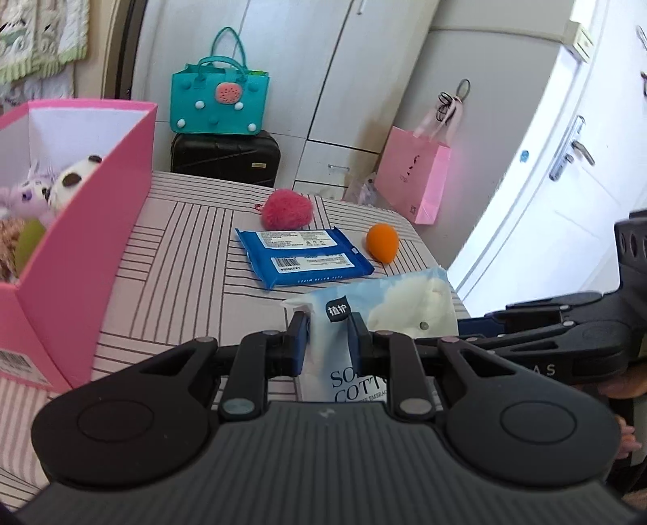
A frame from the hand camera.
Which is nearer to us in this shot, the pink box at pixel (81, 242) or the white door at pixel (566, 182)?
Closer: the pink box
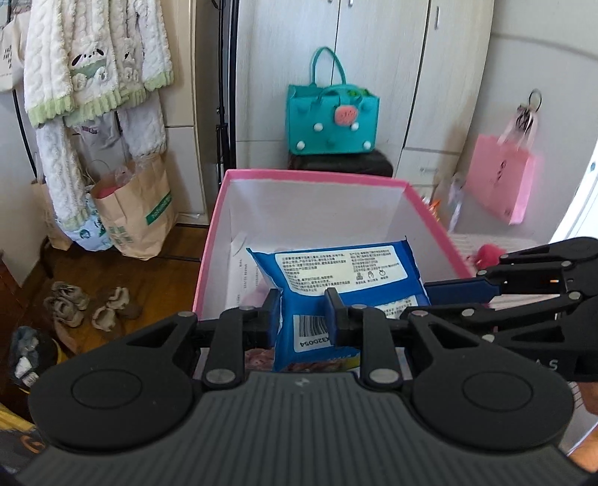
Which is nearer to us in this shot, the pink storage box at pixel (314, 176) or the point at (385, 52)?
Closer: the pink storage box at pixel (314, 176)
